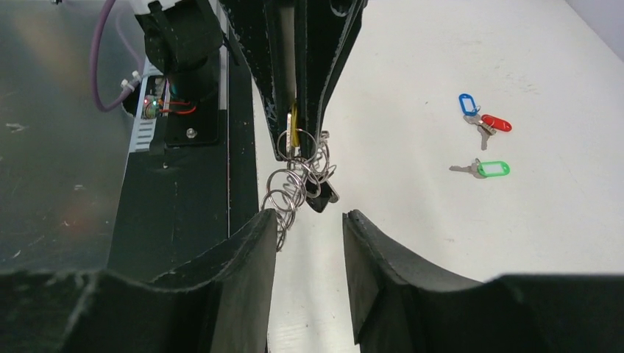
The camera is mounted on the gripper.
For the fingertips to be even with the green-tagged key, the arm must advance 213 millimetres.
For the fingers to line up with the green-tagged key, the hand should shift 256 millimetres to the right.
